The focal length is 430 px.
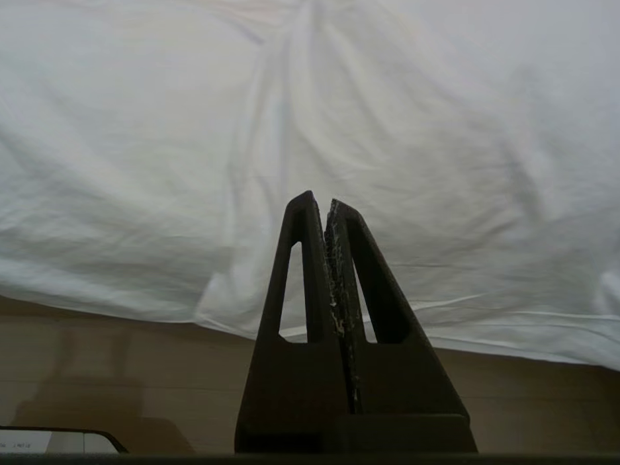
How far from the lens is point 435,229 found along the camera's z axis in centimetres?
33.1

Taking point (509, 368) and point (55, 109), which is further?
point (509, 368)

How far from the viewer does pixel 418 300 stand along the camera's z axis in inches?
14.96

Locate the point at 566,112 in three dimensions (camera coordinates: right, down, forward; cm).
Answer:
(18.1, -8.5, 30.8)

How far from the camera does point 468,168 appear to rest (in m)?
0.315

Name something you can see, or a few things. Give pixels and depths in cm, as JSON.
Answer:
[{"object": "duvet", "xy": [292, 124], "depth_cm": 32.9}]

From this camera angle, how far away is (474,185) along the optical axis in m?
0.319

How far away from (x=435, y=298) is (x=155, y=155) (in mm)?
270

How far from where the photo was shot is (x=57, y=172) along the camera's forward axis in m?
0.352

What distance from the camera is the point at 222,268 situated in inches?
14.61

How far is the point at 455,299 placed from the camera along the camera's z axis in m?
0.379

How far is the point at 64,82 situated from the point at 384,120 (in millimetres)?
272

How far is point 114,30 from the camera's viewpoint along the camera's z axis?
375mm

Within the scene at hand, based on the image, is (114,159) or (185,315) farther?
(185,315)

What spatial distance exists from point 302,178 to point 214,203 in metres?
0.080

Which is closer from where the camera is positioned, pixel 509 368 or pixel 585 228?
pixel 585 228

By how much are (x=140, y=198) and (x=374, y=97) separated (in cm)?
20.6

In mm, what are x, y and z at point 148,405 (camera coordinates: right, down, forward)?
(-279, 298, 726)
